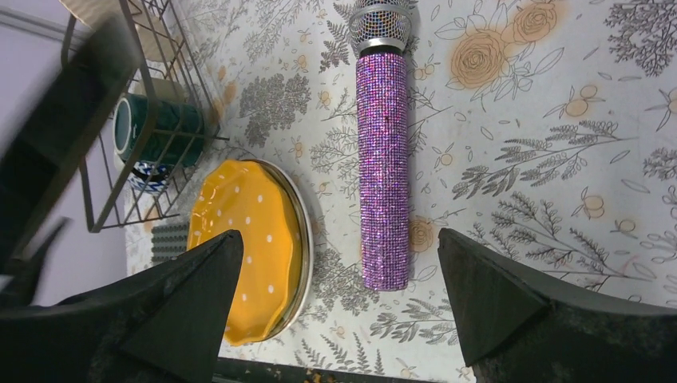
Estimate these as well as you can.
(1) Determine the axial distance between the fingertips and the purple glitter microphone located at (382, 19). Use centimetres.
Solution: 19
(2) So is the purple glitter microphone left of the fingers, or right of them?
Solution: right
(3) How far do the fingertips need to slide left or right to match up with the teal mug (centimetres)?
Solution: left by 24
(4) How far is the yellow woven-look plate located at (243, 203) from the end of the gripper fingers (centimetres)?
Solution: 26
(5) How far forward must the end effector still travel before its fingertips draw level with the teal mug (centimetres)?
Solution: 26
